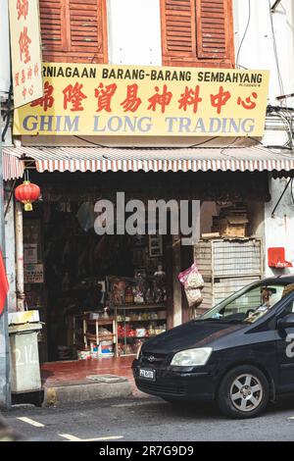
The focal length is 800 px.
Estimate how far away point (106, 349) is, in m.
13.71
